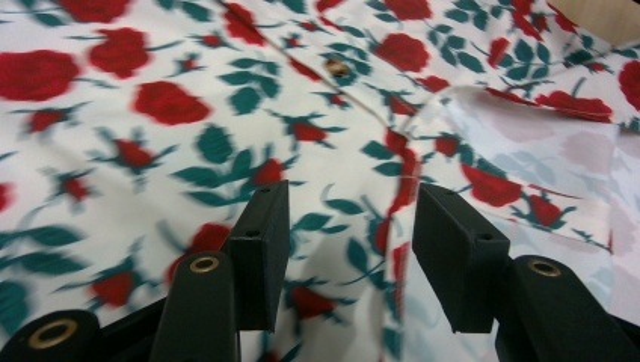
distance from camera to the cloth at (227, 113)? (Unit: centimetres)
14.2 centimetres.
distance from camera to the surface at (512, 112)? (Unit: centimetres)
17.9 centimetres.
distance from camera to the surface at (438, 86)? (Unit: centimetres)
18.0 centimetres.
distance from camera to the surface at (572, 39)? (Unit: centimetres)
22.4 centimetres.
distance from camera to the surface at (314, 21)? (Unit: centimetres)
18.3 centimetres.
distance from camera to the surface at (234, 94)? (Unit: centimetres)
14.9 centimetres.
